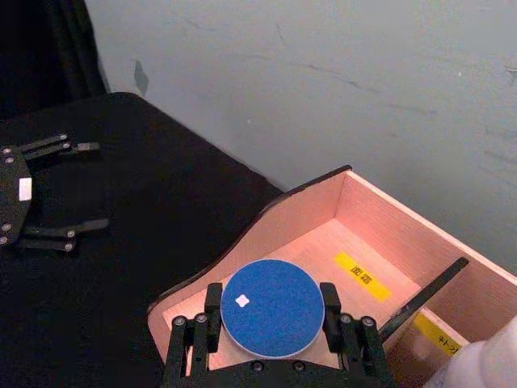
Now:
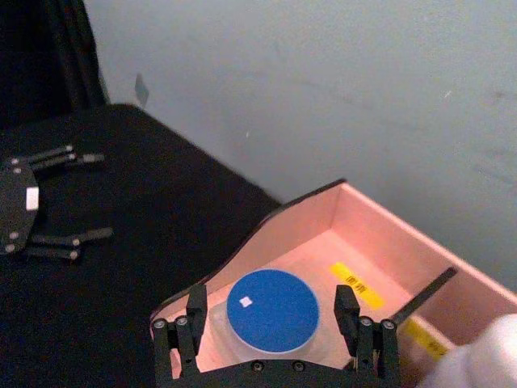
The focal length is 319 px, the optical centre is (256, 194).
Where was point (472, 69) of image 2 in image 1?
[487, 46]
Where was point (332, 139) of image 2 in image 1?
[336, 124]
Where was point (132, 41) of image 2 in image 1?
[129, 27]
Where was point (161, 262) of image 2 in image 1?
[162, 253]
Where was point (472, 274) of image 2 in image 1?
[484, 264]
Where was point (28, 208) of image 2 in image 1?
[21, 198]
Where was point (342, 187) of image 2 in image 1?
[347, 174]
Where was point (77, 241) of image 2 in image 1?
[72, 232]
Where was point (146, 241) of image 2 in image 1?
[147, 231]
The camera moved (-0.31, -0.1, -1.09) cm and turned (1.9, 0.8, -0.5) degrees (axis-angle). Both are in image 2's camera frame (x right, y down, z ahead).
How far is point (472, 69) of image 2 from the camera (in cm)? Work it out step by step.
Same point in image 1: (487, 46)
Lens distortion: small
Corrected for the turn = (487, 46) rotated by (-1.9, -0.8, 0.5) degrees = (478, 62)
Disparity in y = 62 - 69 = -7 px, too small to triangulate
Depth by eye: about 23.4 cm
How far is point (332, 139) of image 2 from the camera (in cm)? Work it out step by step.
Same point in image 1: (336, 124)
Lens distortion: small
Corrected for the turn = (336, 124) rotated by (-1.9, -0.8, 0.5) degrees = (331, 136)
Disparity in y = 136 - 139 = -3 px, too small to triangulate
Depth by eye: about 35.8 cm
